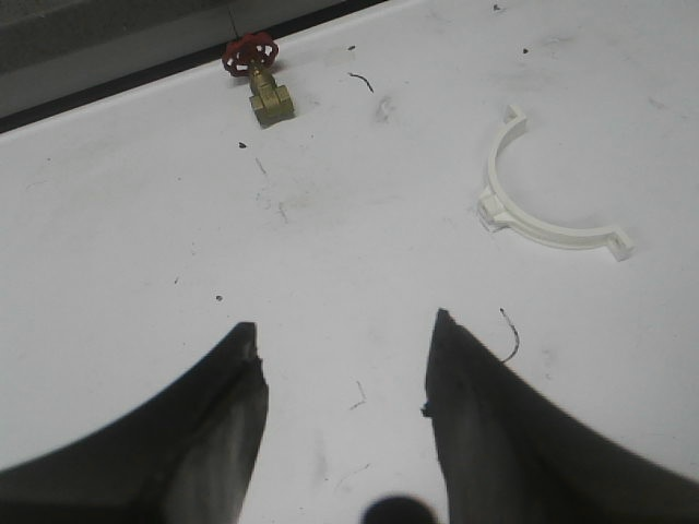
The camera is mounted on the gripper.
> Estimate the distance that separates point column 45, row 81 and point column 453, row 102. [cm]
Roughly 36.2 cm.
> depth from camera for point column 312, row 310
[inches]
Approximately 15.1 in.
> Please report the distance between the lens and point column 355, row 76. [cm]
It's 49.1 cm away.
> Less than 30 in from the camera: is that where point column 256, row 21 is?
yes
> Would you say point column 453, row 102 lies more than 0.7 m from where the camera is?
no
